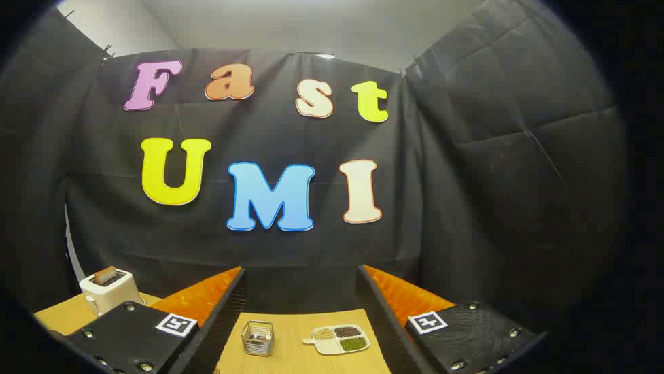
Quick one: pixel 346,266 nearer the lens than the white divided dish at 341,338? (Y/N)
N

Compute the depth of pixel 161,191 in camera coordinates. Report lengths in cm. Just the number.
67.1

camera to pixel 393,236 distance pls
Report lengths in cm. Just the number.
88.7

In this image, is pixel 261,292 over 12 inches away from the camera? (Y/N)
Y

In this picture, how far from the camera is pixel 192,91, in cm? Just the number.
74.7

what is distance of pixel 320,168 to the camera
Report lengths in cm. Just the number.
86.3

